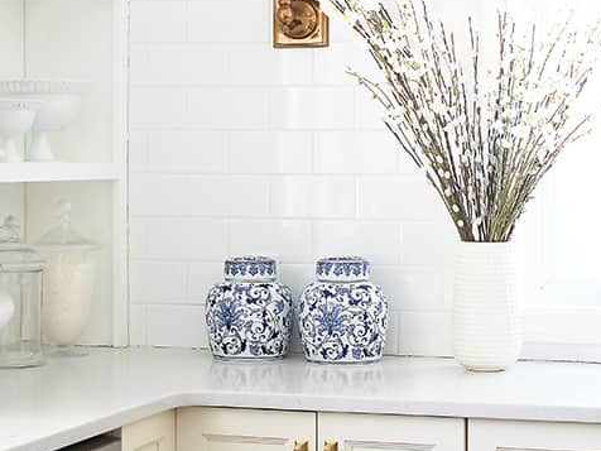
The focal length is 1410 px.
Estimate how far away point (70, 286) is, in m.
3.295
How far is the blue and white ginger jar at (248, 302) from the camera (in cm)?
316.6
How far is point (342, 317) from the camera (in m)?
3.111
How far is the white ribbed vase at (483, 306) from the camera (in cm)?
301.8
